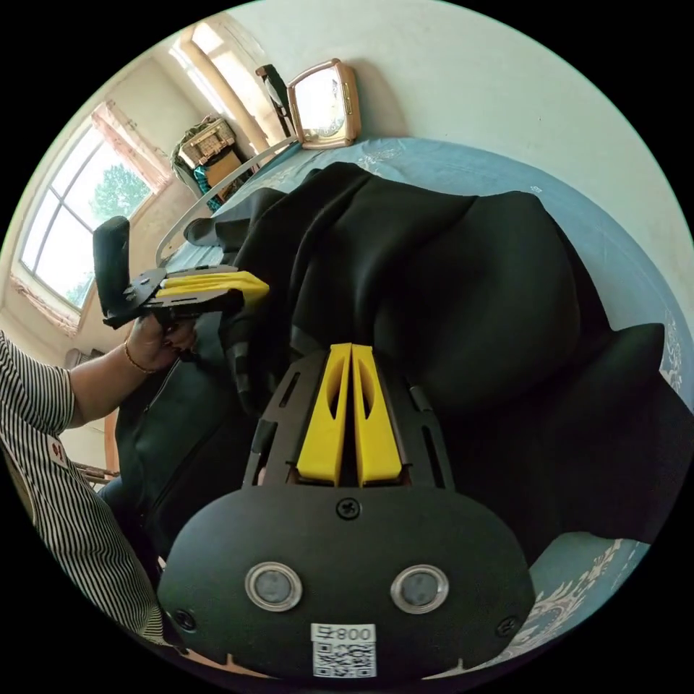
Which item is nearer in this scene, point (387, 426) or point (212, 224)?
point (387, 426)

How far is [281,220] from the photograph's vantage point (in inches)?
10.31

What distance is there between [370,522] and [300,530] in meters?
0.018

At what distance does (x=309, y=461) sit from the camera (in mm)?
61

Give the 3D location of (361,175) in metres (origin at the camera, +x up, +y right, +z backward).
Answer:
(0.288, 0.018, -0.255)

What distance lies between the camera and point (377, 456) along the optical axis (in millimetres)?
63

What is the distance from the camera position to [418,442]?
67mm

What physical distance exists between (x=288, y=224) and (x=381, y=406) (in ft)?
0.984

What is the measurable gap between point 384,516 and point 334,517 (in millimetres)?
13

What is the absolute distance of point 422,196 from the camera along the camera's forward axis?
19.7 centimetres

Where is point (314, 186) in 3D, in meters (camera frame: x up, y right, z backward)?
(0.268, -0.057, -0.259)

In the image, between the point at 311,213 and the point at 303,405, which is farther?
the point at 311,213

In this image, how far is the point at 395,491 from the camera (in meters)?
0.048

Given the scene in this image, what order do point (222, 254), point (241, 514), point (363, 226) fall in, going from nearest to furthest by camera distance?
point (241, 514) → point (363, 226) → point (222, 254)

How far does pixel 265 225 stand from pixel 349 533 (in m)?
0.348

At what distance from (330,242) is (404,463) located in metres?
0.238

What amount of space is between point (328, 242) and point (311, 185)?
14.6cm

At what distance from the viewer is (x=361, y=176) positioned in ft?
0.834

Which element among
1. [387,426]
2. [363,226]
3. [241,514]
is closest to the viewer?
[241,514]

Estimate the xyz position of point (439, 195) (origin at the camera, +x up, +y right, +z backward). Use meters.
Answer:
(0.192, 0.109, -0.190)

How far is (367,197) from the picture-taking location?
0.751 ft

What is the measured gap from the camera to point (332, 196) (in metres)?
0.256

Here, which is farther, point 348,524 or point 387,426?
point 387,426
